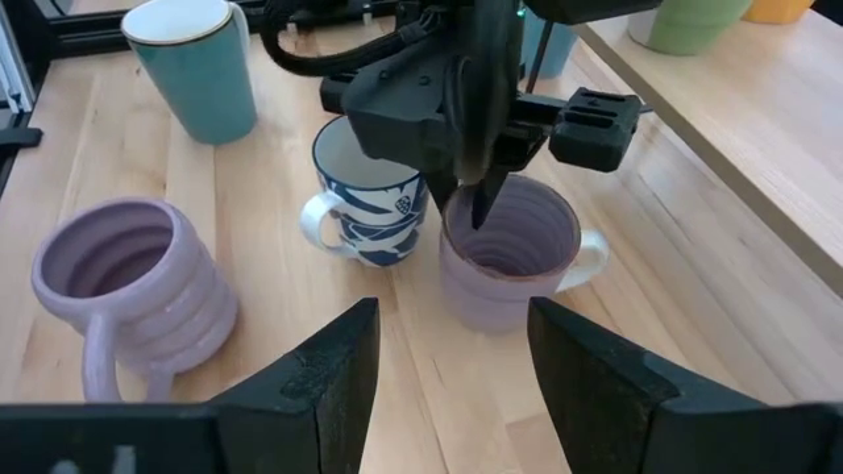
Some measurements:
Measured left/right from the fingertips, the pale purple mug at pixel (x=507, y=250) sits 5.7 centimetres right.
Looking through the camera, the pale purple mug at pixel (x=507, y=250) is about 32.7 centimetres away.
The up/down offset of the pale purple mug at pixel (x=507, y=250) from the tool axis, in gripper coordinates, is 6.7 centimetres down.
